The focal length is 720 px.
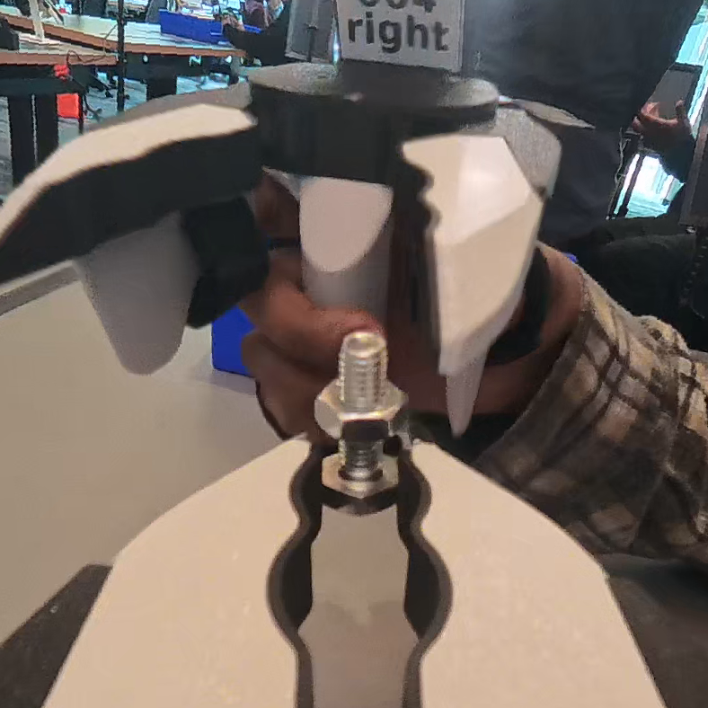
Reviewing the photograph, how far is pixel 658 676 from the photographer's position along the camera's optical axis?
2.91 inches

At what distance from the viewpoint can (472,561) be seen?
93 millimetres

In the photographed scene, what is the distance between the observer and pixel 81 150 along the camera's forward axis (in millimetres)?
171

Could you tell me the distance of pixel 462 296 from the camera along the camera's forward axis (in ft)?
0.427

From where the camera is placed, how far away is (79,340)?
563mm

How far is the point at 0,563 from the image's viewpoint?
1.052ft

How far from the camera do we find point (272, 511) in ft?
0.338

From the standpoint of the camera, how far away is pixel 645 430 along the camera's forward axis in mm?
316

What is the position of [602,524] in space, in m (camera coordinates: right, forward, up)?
(0.121, 0.338, -0.084)

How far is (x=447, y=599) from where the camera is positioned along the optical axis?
0.086 m
